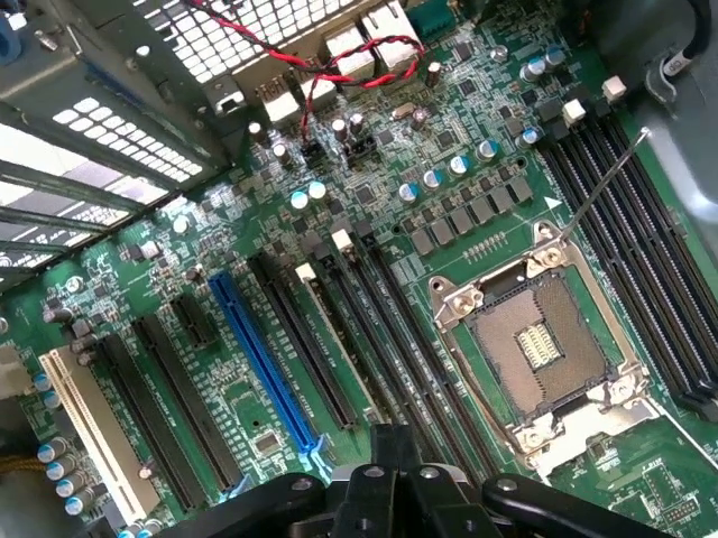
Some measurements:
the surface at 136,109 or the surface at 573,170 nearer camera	The surface at 136,109
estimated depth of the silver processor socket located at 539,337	20.7 cm
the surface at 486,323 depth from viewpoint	20.6 cm
